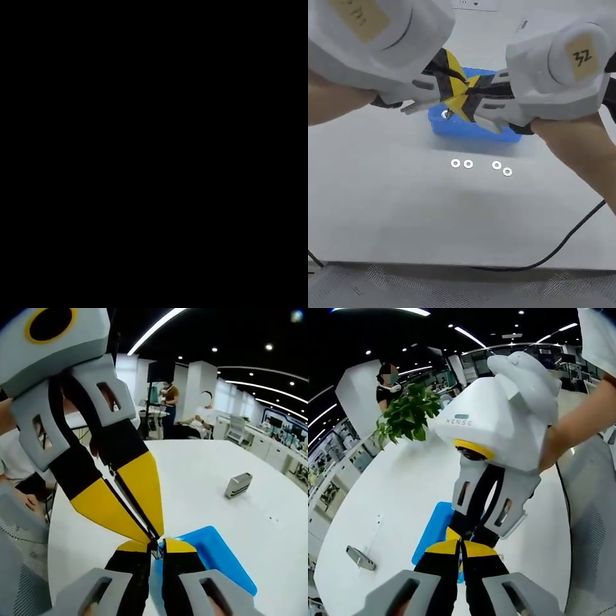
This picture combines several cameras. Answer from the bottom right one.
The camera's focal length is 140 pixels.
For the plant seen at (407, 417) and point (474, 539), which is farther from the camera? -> Looks like the plant seen at (407, 417).
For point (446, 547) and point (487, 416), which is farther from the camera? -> Looks like point (446, 547).
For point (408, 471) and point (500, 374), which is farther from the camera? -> Looks like point (408, 471).
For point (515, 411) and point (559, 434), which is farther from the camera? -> Looks like point (559, 434).
